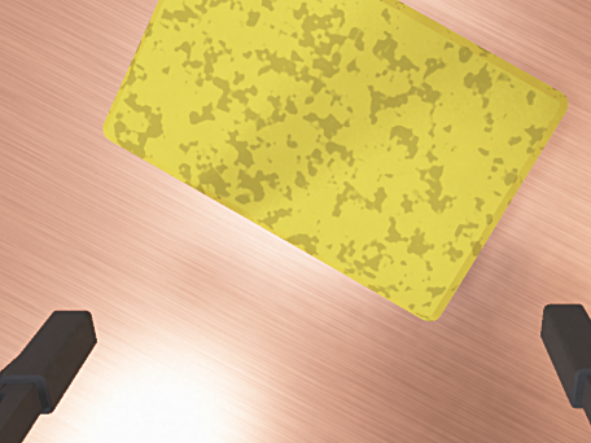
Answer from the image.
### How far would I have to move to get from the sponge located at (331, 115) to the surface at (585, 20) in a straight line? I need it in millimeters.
70 mm

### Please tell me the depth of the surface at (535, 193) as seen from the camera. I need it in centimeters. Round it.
17 cm

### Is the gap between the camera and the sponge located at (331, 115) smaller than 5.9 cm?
Nope

